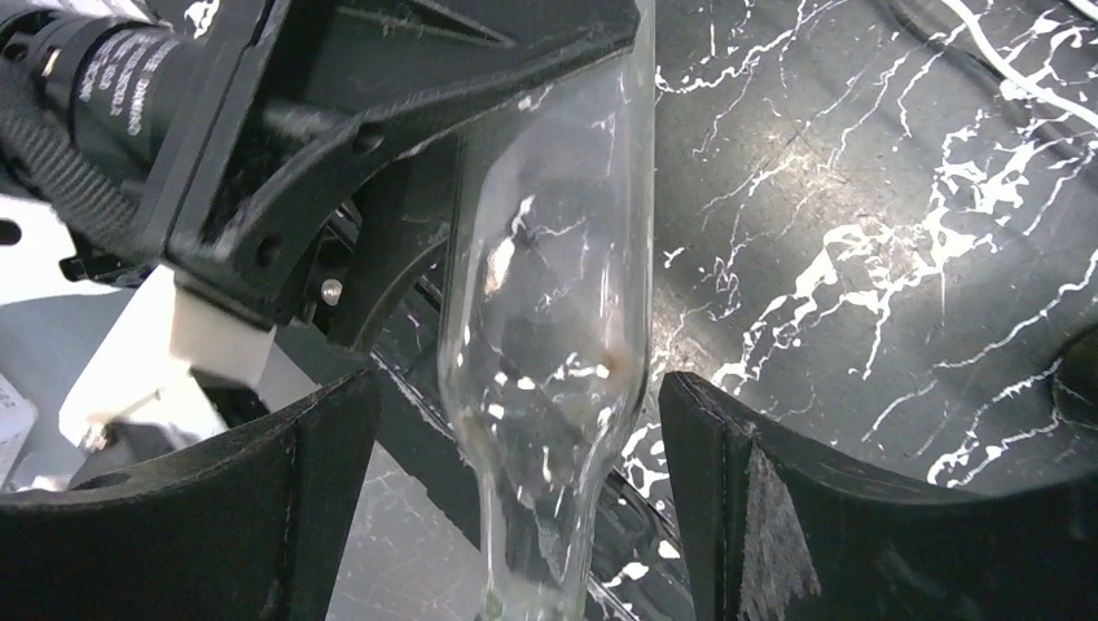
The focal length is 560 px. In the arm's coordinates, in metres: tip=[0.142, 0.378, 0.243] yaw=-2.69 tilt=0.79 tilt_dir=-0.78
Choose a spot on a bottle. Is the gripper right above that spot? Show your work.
Bottle: at (547, 324)
Going straight down, the gripper lands at: (520, 382)
Error right in the image ≈ 0.011 m
Error up in the image ≈ 0.018 m
Image right, in the arm's axes = (cos(yaw), sin(yaw)) = (cos(-2.69), sin(-2.69)) = (-0.900, -0.436)
Image up, in the arm's axes = (-sin(yaw), cos(yaw)) = (0.436, -0.900)
Move = error right × image right + error up × image up = 0.011 × (-0.900, -0.436) + 0.018 × (0.436, -0.900) = (-0.002, -0.021) m
Goal = tip + move = (0.142, 0.378) + (-0.002, -0.021) = (0.140, 0.357) m
Length of the move = √((-0.002)² + (-0.021)²) = 0.021 m
Lined up (within 0.02 m)? 0.021 ≥ 0.02, so no
